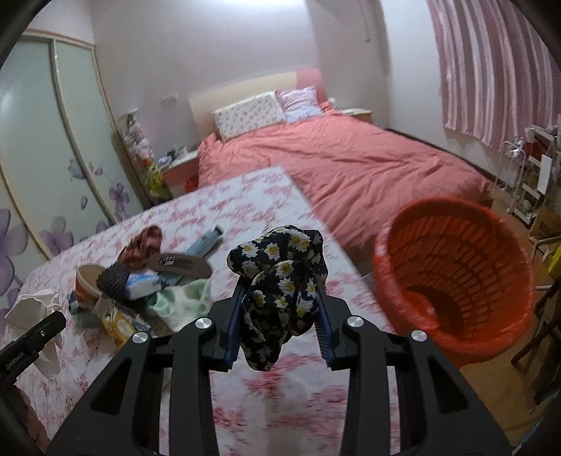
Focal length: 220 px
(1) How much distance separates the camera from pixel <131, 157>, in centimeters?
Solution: Approx. 178.9 centimeters
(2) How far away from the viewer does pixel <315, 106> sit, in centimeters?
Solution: Approx. 202.3 centimeters
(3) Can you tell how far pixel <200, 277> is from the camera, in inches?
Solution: Approx. 10.2 inches
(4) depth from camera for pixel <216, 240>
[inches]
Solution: Approx. 12.2 inches
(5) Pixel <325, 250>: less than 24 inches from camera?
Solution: Yep
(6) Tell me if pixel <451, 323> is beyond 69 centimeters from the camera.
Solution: Nope
